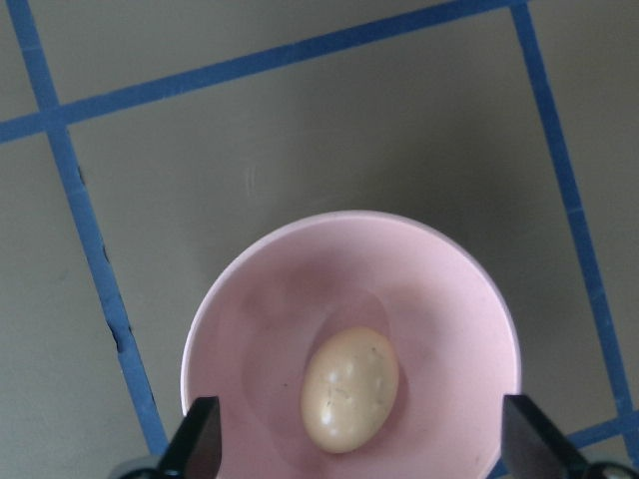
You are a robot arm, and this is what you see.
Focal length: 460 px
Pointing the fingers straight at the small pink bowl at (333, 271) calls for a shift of 0.7 centimeters to the left and 3.6 centimeters up.
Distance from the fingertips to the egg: 4.5 centimeters.
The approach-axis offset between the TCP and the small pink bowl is 6.3 centimeters.
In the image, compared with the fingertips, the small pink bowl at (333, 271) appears higher.
